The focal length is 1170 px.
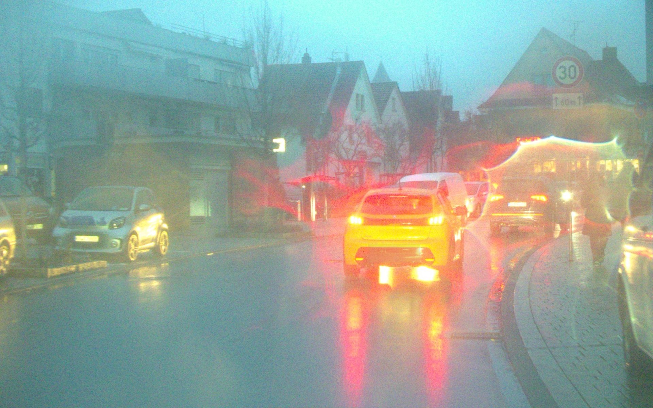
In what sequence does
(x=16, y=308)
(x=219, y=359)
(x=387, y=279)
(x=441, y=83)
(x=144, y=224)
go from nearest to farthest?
(x=16, y=308)
(x=219, y=359)
(x=387, y=279)
(x=144, y=224)
(x=441, y=83)

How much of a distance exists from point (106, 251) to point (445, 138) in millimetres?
25852

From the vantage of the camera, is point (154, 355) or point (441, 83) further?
point (441, 83)

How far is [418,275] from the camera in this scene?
1738 cm

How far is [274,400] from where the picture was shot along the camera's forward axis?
8.20 m

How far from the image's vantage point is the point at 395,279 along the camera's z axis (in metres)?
17.4

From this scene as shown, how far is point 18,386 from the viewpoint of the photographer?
8526 millimetres

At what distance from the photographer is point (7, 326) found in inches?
347

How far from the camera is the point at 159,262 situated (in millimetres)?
23625

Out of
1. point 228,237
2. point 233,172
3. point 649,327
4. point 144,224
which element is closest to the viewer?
point 649,327

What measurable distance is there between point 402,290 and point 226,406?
9.41 m

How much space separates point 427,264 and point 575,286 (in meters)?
2.19

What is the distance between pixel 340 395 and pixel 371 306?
901 centimetres

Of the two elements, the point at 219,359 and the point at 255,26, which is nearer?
the point at 219,359

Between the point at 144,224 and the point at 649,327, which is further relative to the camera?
the point at 144,224

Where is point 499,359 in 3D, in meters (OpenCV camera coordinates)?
(1.52, 1.38, 10.14)

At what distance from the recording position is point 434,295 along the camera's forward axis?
56.8ft

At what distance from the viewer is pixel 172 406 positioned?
7783mm

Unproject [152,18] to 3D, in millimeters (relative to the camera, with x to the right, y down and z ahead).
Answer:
(-10716, -11220, 72499)

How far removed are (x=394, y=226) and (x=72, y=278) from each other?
27.5 ft

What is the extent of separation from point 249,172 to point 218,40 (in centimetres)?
3061

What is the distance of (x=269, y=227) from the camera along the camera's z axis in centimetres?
3464

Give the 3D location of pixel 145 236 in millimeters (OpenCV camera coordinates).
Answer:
(-3630, 726, 23582)
